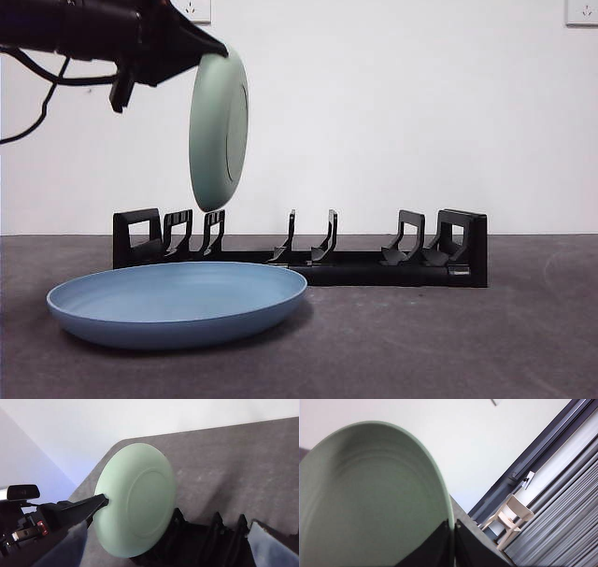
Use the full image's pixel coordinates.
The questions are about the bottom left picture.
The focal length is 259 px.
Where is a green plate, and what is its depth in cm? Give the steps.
Location: (135, 498)
Endpoints: (133, 557), (136, 443)
Apparent size = √((136 − 133)² + (557 − 443)²) = 114 px
True size ≈ 19.4 cm
Depth = focal length × true size / apparent size = 259 × 19.4 / 114 = 44.1 cm
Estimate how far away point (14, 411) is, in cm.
131.3
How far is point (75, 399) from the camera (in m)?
1.060
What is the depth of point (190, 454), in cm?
81.4
